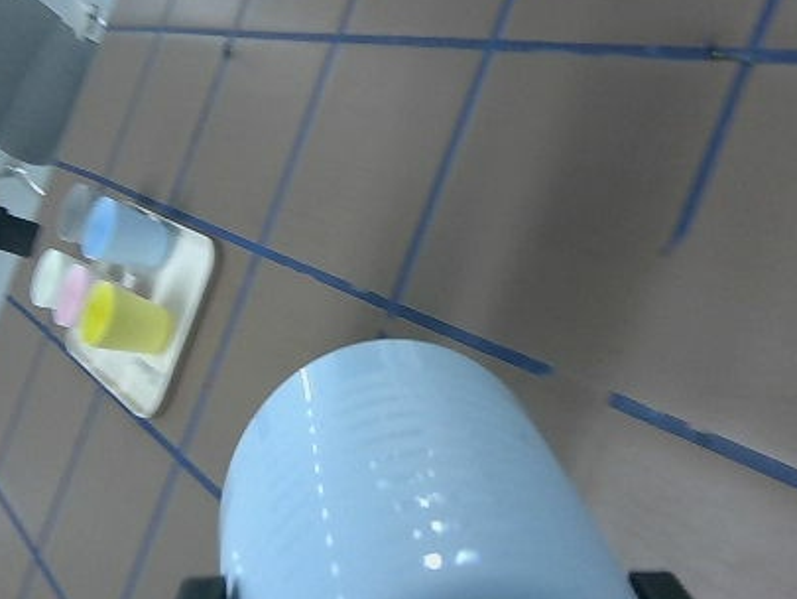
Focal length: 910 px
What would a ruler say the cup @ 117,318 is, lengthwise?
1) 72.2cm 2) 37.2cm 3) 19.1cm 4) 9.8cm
4) 9.8cm
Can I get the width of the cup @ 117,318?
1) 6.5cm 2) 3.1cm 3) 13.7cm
1) 6.5cm
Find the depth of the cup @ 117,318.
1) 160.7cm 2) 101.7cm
2) 101.7cm
